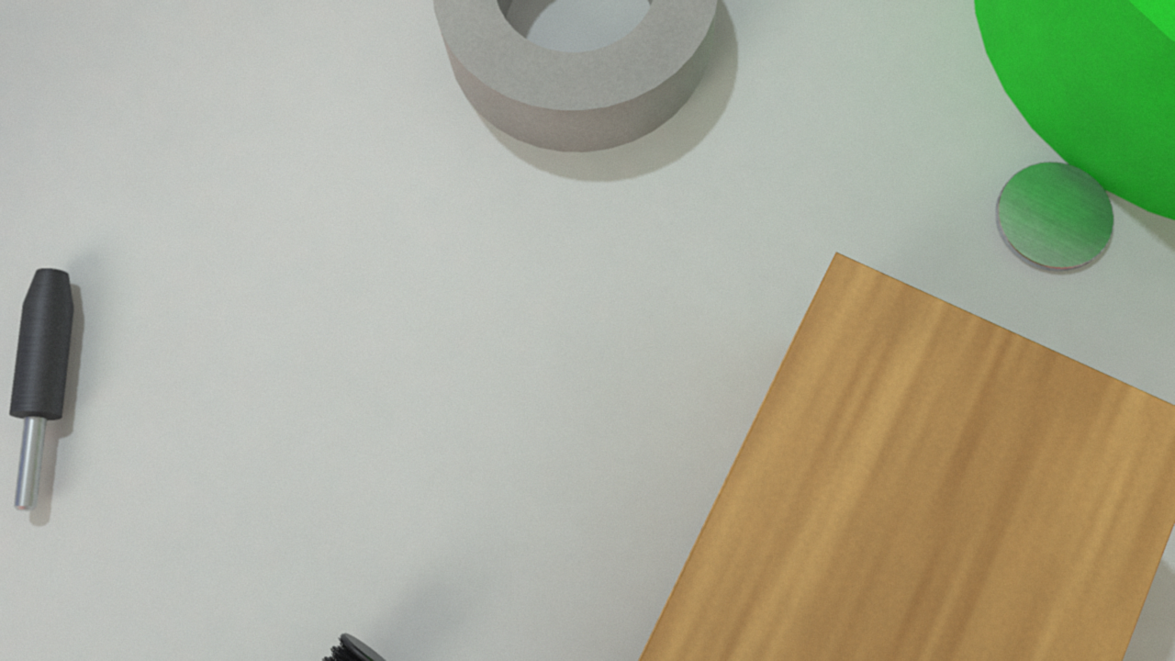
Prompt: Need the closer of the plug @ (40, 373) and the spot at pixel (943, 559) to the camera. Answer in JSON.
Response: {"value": "spot at pixel (943, 559)"}

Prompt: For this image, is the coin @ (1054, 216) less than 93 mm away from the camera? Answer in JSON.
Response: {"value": false}

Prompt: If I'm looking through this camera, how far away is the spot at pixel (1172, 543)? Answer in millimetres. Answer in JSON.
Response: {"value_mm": 213}

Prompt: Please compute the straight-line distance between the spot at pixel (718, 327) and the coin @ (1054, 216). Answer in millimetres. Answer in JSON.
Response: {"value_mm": 70}

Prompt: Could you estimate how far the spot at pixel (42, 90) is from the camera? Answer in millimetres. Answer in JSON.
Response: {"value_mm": 248}

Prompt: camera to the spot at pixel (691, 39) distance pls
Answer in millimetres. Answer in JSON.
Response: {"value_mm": 224}

